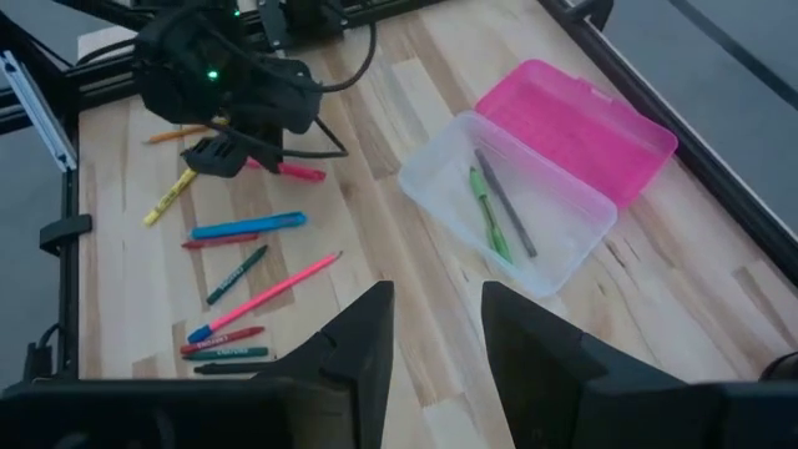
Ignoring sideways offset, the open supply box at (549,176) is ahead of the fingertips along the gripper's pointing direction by 36 centimetres.
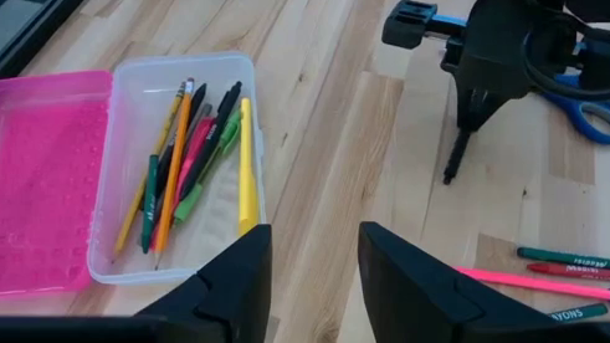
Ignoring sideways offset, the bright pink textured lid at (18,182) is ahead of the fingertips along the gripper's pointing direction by 24 centimetres.
